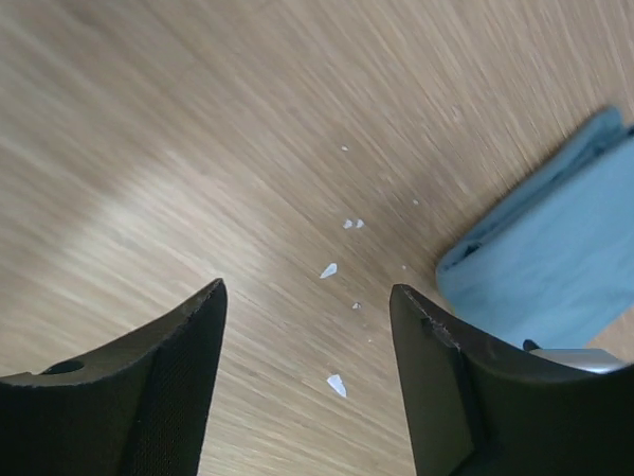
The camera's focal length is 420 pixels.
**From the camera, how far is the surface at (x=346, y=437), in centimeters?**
About 42.2cm

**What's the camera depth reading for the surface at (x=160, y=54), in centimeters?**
About 23.7cm

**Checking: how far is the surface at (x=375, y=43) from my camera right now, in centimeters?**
About 27.8cm

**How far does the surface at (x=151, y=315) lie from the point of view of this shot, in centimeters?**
About 29.6cm

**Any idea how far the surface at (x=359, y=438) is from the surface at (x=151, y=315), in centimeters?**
About 26.1cm

